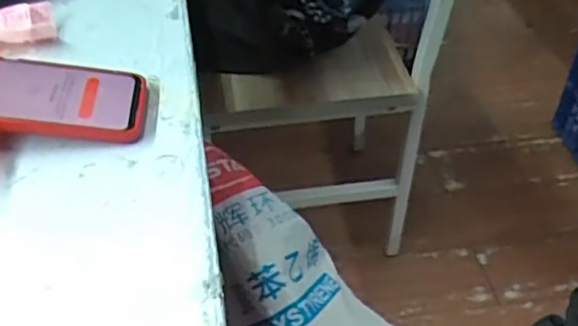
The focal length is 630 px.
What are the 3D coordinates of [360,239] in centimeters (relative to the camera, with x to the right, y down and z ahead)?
(14.9, 16.2, 133.1)

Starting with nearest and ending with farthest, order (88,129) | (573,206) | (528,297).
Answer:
(88,129), (528,297), (573,206)

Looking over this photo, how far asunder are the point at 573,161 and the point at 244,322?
36.99 inches

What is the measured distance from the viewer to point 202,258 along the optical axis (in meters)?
0.382

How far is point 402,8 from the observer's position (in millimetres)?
1380

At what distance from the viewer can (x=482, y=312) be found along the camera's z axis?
3.901ft

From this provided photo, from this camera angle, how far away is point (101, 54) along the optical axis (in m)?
0.542

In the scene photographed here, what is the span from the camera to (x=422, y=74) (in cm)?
94.5

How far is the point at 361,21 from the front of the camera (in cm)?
94.4

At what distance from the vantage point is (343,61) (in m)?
1.010

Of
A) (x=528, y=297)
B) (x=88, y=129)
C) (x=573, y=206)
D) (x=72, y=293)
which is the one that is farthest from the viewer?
(x=573, y=206)

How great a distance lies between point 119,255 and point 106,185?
5.7 cm

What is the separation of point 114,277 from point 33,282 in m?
0.049

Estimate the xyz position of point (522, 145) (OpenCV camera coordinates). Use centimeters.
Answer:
(53.5, -3.9, 145.5)

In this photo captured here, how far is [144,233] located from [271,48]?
642mm

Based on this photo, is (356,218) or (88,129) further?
(356,218)

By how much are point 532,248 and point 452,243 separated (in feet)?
0.535

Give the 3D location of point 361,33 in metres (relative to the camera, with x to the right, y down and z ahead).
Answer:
(0.111, -0.198, 0.968)

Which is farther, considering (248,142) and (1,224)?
(248,142)

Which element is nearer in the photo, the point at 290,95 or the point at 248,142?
the point at 290,95

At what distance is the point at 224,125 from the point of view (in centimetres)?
100.0

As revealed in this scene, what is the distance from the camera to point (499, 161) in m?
1.426

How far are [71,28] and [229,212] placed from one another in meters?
0.329
